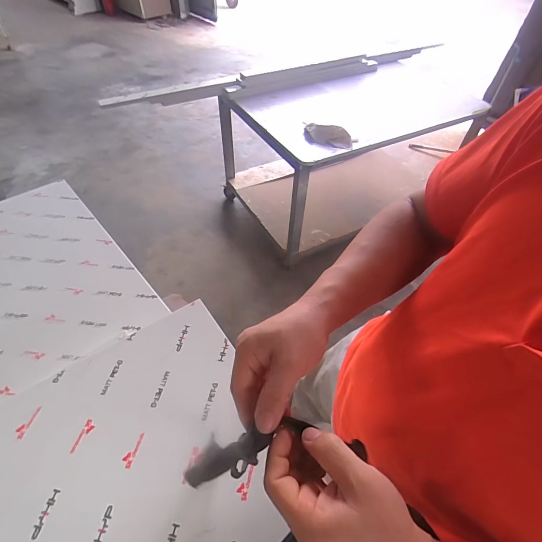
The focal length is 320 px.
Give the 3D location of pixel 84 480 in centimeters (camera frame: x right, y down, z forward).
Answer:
(-24.5, 27.6, 41.7)

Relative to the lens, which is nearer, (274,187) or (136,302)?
(136,302)

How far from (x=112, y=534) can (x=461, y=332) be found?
46.0 cm

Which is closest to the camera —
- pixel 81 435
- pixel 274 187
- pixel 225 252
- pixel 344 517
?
pixel 344 517

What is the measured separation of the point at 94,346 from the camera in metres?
0.68

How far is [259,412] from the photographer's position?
286 millimetres

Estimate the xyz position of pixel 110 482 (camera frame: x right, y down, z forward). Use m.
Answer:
(-0.211, 0.278, 0.418)

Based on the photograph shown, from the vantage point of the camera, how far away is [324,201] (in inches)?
80.89

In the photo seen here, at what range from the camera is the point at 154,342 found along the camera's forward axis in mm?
541

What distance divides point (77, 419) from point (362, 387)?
1.355 ft

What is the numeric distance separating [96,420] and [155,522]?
0.531 ft

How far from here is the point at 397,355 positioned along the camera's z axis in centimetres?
36.6

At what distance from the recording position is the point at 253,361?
1.007ft

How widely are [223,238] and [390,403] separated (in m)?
1.86

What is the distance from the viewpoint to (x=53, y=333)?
69.1cm

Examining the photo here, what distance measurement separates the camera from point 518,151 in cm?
26.6

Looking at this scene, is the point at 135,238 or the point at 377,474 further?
the point at 135,238

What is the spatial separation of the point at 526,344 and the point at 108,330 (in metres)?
0.72

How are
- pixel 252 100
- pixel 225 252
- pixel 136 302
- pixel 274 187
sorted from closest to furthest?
pixel 136 302 < pixel 252 100 < pixel 225 252 < pixel 274 187

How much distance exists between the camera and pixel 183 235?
2.13 meters

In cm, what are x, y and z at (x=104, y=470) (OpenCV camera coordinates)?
(-22.4, 26.8, 42.5)

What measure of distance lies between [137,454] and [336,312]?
1.131 ft

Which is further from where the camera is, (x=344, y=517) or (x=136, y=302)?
(x=136, y=302)
